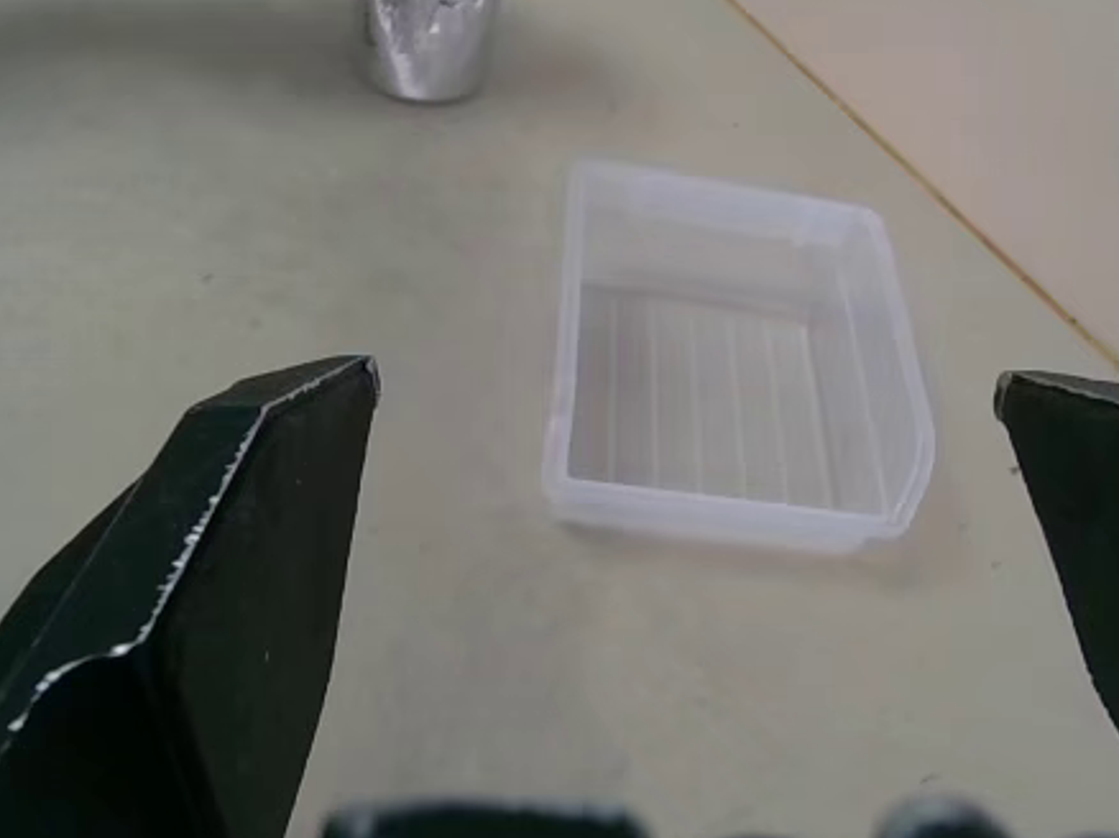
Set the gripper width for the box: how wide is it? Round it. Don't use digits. ten centimetres
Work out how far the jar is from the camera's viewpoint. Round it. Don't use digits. thirty-four centimetres
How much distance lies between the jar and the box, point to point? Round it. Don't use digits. fifteen centimetres
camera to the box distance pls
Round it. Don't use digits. thirty-one centimetres
